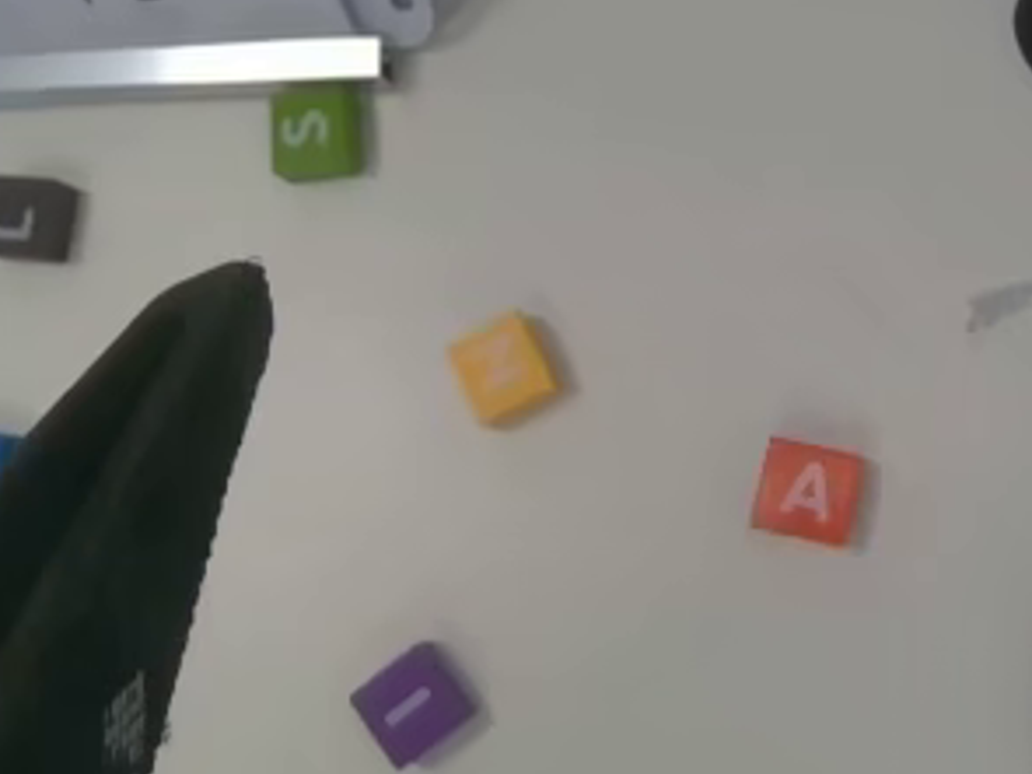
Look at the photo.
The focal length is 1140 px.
The distance between the lens and the yellow block is 38.3 centimetres.
The breadth of the yellow block is about 2.9 centimetres.
